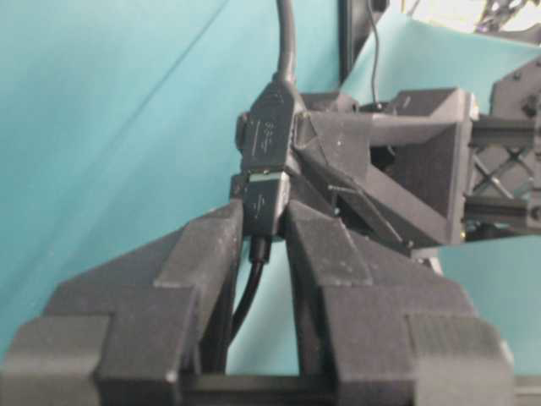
Give me the direct distance from pixel (23, 372) to pixel (129, 150). Use inches. Format: JSON
=> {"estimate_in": 11.4}
Locate any USB with one point. Format: JSON
=> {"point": [263, 203]}
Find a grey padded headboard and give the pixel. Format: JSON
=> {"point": null}
